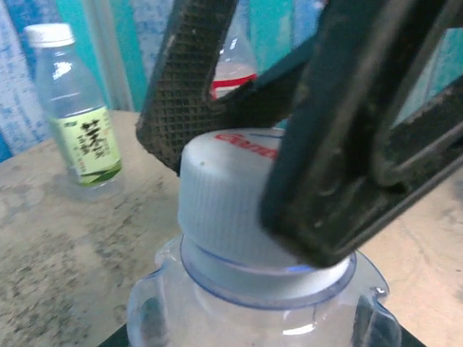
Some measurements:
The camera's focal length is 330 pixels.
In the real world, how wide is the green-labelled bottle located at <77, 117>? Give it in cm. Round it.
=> 6 centimeters or so.
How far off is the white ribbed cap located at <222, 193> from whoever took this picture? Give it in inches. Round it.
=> Approximately 2 inches.
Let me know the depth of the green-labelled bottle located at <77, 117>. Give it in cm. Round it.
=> I'd say 35 centimeters.
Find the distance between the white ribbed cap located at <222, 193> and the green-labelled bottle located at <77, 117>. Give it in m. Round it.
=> I'd say 0.37 meters.
